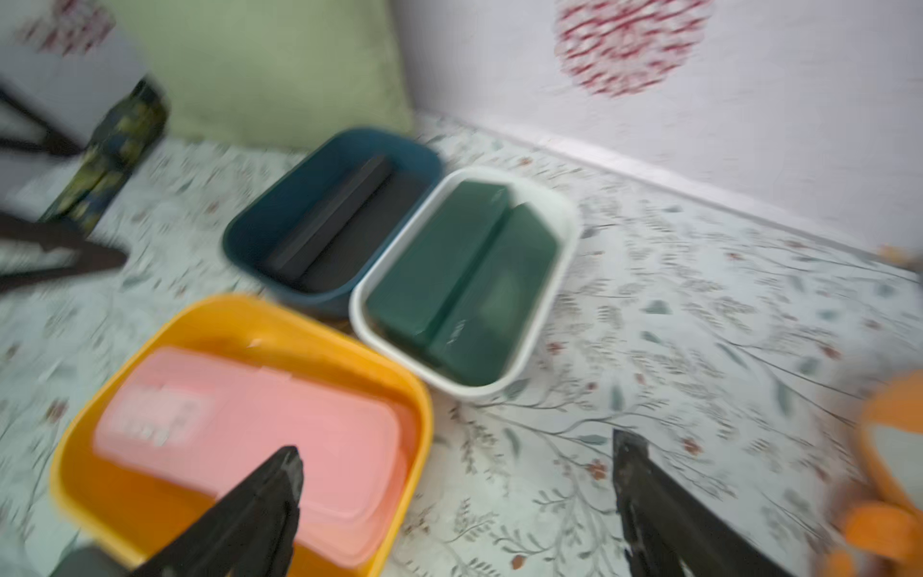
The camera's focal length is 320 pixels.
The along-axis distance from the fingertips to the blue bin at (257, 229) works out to 11.1 inches.
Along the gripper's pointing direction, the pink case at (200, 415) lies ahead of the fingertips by 4.4 inches.
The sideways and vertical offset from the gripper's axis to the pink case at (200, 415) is 7.7 inches left and 4.1 inches down.
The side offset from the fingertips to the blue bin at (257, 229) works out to 8.9 inches left.
